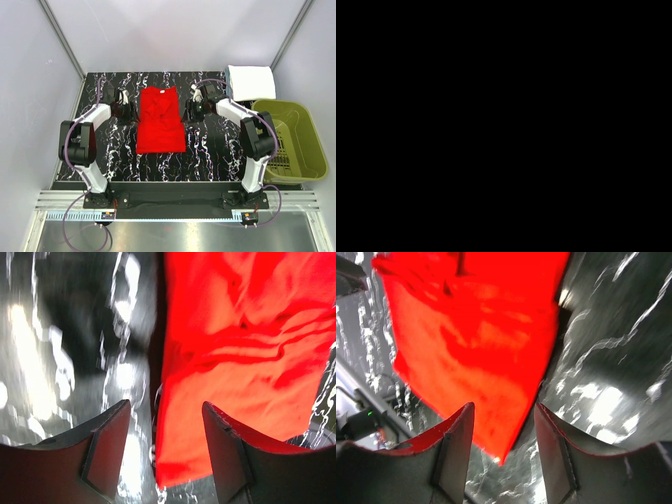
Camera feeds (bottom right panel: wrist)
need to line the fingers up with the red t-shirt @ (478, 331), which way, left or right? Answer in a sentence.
For the red t-shirt @ (478, 331), it's left.
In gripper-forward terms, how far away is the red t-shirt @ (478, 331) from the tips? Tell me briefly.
92 mm or so.
